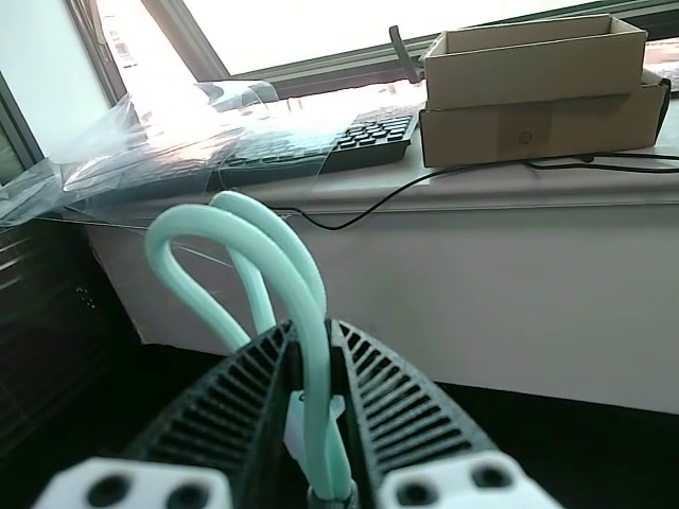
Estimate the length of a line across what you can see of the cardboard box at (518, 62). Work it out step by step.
Actual size ≈ 14.8 cm
Edge pixels: (426, 71), (643, 51)
Size in the image = √((643 − 426)² + (71 − 51)²) = 218 px
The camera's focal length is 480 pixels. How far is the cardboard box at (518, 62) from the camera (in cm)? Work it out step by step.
Distance from the camera = focal length × actual size ÷ size in the image = 480 × 14.8 ÷ 218 = 32.6 cm
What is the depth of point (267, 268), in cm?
12.0
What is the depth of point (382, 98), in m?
0.587
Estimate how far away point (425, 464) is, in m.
0.081
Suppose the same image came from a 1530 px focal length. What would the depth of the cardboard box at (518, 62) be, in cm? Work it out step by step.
Distance from the camera = focal length × actual size ÷ size in the image = 1530 × 14.8 ÷ 218 = 103.9 cm
